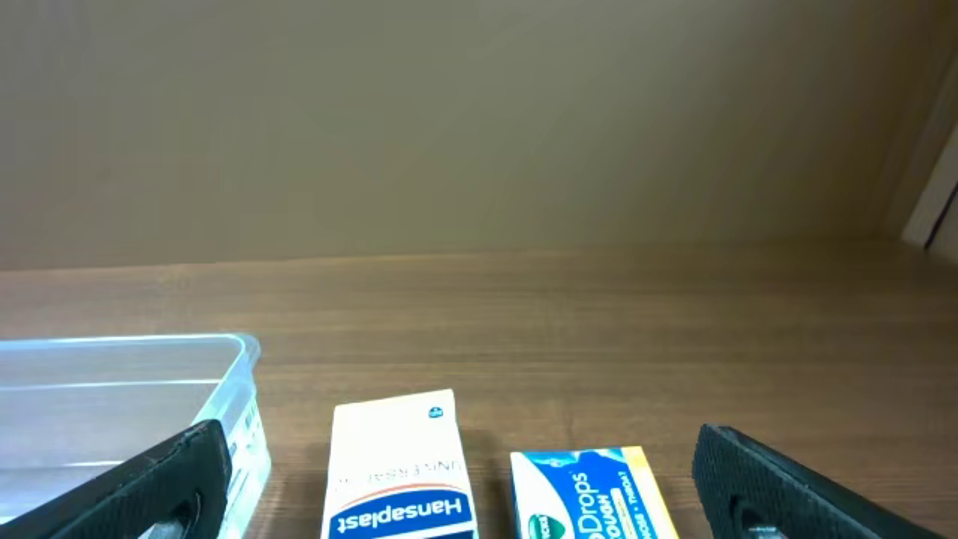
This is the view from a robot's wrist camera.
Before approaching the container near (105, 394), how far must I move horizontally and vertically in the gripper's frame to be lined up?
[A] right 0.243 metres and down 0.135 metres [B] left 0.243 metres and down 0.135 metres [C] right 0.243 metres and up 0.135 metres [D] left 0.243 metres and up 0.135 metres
B
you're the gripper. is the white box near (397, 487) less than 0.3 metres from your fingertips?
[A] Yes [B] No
A
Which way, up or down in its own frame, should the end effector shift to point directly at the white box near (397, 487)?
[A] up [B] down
B
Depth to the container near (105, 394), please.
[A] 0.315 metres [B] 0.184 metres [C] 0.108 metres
A
